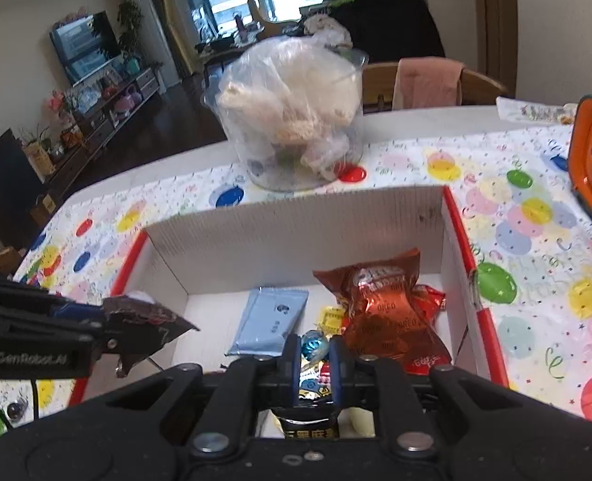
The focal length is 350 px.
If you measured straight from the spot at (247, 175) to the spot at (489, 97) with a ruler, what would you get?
Roughly 54.1cm in a straight line.

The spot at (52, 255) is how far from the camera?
Somewhere near 55.4cm.

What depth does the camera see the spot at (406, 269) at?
Estimated at 24.6cm.

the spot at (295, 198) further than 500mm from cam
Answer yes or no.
no

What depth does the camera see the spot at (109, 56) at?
Maybe 334.4cm.

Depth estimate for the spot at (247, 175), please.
About 54.1cm.

